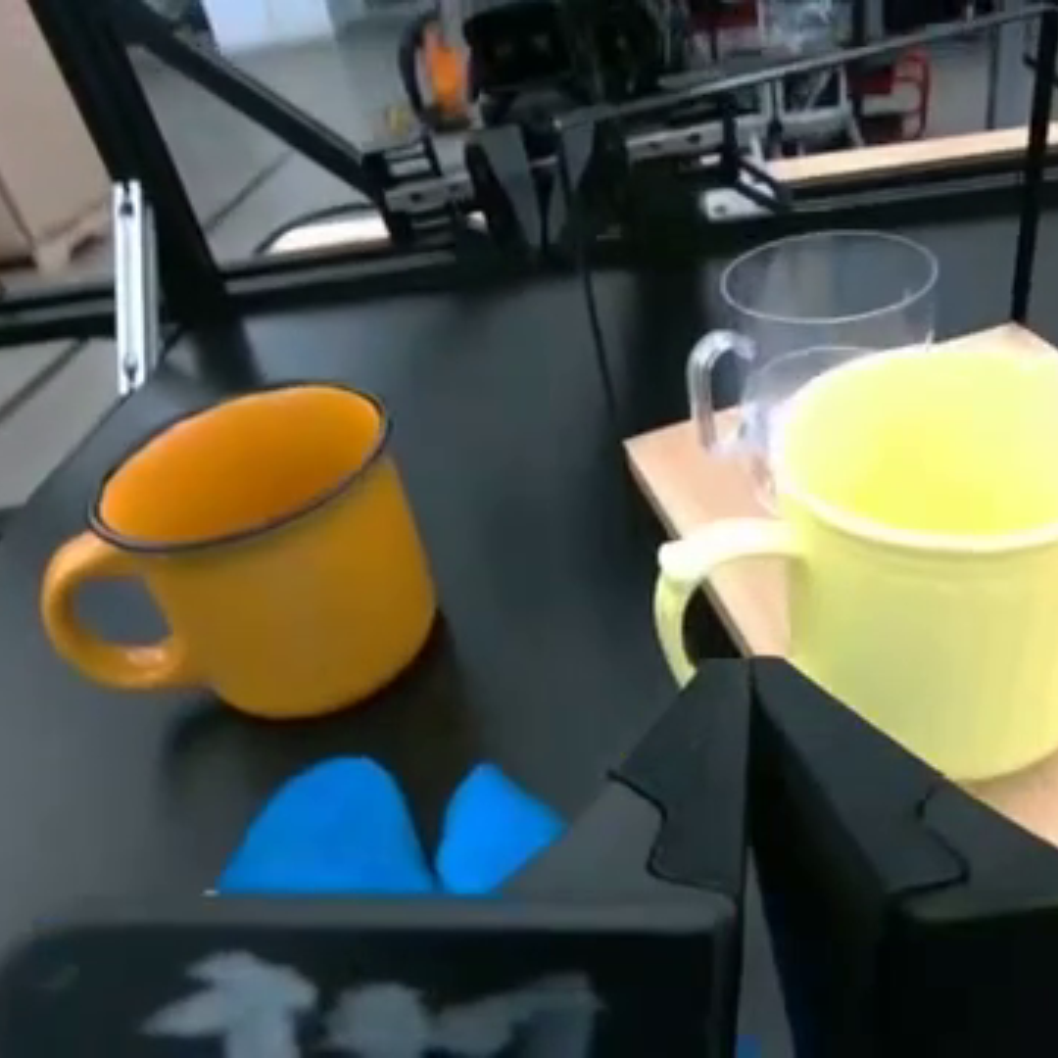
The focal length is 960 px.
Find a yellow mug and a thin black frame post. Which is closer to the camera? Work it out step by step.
Yellow mug: at (295, 583), depth: about 32.8 cm
Thin black frame post: at (189, 280), depth: about 69.4 cm
Compare the depths: 32.8 < 69.4
Closer: yellow mug
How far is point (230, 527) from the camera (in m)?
0.383
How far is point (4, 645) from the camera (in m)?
0.431
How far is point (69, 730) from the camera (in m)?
0.381
